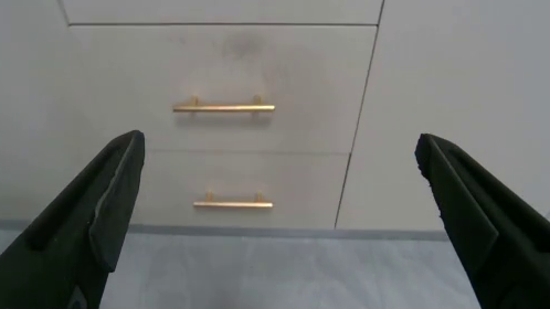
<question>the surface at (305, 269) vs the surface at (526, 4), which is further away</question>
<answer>the surface at (305, 269)</answer>
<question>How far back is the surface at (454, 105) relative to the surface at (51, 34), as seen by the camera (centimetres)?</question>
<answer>12.5 centimeters</answer>
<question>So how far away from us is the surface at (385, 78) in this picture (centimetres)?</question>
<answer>56.1 centimeters</answer>
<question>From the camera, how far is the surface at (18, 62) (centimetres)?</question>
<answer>51.2 centimeters</answer>
